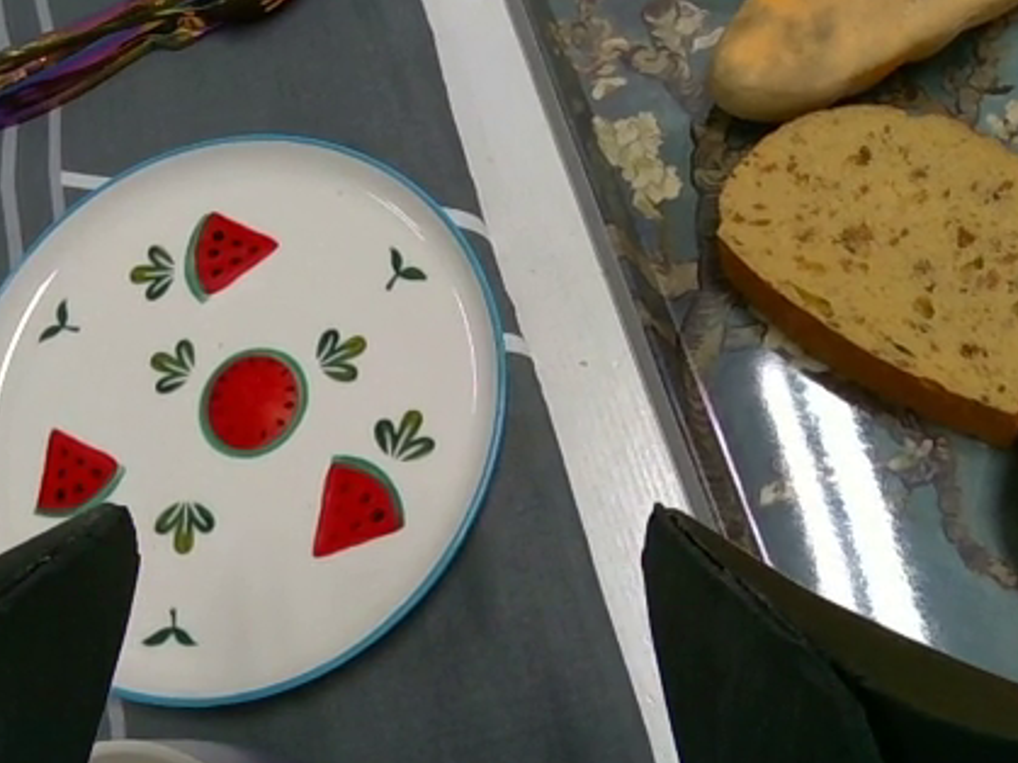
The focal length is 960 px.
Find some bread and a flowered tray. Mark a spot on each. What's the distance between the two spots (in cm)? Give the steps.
Bread: at (900, 241), depth ≈ 28.5 cm
Flowered tray: at (890, 513), depth ≈ 28.7 cm
Offset across the image ≈ 8.2 cm
Depth offset = 28.7 - 28.5 = 0.2 cm
Straight-line distance = sqrt(offset across the image^2 + depth offset^2) = sqrt(8.2^2 + 0.2^2) = 8.2 cm
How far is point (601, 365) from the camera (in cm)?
32.4
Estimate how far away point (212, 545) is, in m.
0.326
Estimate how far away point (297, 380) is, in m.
0.338
